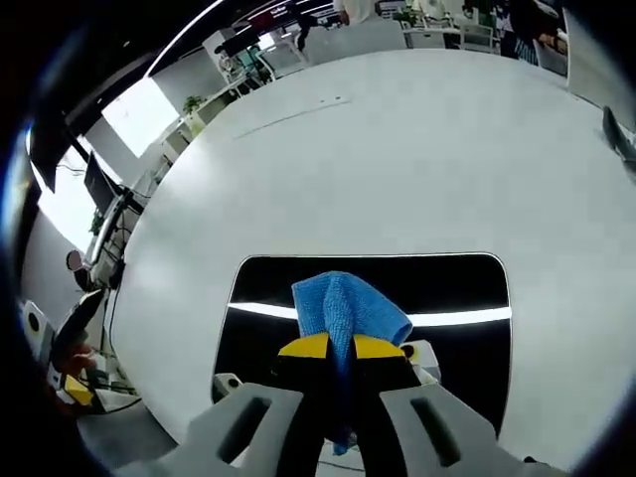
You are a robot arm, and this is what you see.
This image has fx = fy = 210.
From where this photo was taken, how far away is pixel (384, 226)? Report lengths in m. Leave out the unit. 0.171
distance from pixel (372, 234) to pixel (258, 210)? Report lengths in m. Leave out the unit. 0.138
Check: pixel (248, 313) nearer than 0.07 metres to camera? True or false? False.
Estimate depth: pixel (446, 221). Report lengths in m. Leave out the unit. 0.153
